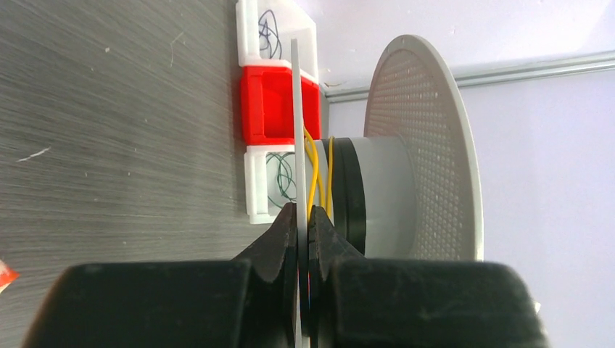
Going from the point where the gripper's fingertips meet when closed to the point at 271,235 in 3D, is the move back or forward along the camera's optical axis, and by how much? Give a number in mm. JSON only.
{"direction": "back", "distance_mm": 46}

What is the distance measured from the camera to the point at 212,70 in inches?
17.71

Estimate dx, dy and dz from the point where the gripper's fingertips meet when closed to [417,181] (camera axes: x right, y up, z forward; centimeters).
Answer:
(6.3, 1.5, 2.3)

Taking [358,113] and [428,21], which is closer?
[428,21]

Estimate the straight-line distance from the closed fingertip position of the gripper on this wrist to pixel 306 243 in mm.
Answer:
49

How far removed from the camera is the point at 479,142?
2.522 feet

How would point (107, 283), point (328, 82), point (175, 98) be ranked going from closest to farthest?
point (107, 283)
point (175, 98)
point (328, 82)

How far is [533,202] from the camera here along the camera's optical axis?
2.305ft

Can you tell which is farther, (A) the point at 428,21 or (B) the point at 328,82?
(B) the point at 328,82

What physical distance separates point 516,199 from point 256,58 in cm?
65.2

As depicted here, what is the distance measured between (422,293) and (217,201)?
1.443 ft

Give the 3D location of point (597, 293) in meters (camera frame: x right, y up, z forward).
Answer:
(0.590, -0.240, 0.632)

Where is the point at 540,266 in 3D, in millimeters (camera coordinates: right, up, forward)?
(508, -197, 675)

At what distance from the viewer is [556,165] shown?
0.699m

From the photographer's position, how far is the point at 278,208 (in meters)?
0.510

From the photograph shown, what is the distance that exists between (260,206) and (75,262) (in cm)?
25.1

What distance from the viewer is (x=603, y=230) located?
0.648 m

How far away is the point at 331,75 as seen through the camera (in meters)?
0.827

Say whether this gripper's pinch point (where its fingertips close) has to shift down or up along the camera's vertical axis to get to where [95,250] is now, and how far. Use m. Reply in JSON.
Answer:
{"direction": "down", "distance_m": 0.052}

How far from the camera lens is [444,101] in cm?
14.1

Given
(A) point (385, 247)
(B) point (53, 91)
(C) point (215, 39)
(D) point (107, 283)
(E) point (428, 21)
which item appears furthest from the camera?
(E) point (428, 21)

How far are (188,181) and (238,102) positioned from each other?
0.171m

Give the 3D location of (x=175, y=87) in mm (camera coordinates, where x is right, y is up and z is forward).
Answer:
(-163, 109, 384)

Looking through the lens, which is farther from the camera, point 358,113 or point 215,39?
point 358,113

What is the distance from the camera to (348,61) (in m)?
0.767

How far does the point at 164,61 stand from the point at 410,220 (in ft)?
1.116
